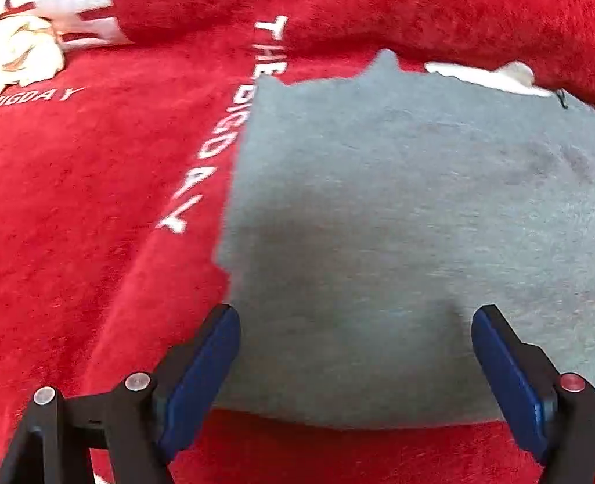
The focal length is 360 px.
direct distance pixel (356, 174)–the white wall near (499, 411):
can't see any white wall
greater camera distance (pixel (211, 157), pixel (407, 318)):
pixel (211, 157)
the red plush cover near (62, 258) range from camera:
204 mm
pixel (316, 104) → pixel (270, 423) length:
200 mm
